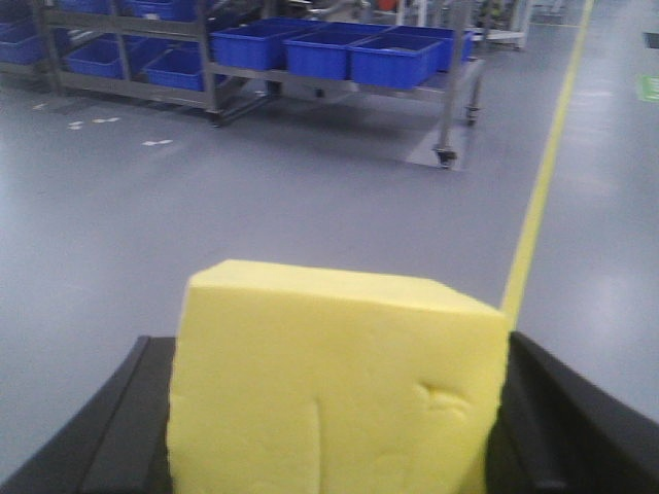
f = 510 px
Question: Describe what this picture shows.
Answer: A blurry yellow object sits close to the camera between dark gripper parts, with a smooth grey floor and metal racks of bins in the background.

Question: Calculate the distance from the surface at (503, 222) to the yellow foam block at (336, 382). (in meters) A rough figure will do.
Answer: 2.2 m.

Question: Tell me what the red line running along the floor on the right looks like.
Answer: The line on the floor is yellow rather than red, and it is a long, fairly straight stripe.

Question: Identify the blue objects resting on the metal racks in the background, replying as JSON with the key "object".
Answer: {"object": "plastic bins"}

